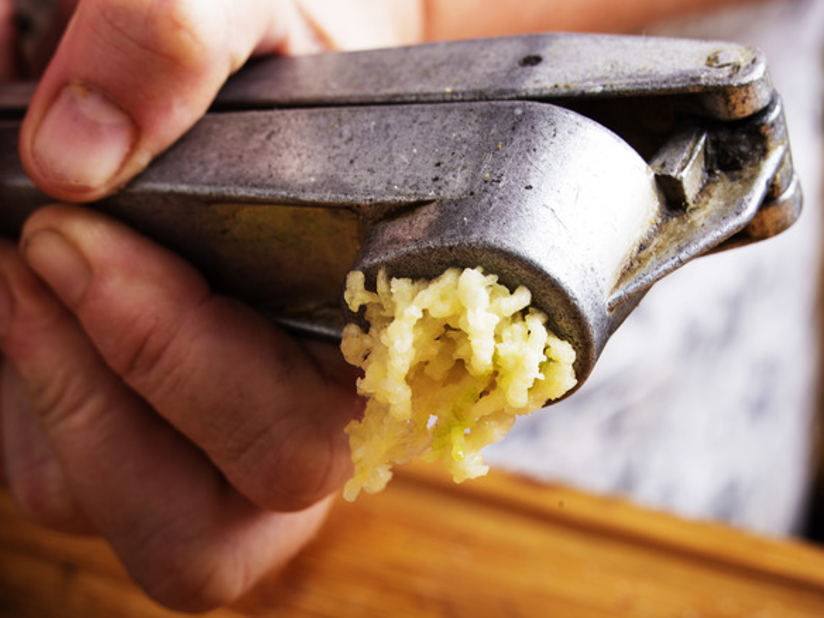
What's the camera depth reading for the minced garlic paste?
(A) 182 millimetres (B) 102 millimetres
(A) 182 millimetres
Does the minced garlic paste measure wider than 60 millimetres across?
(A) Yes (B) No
(B) No
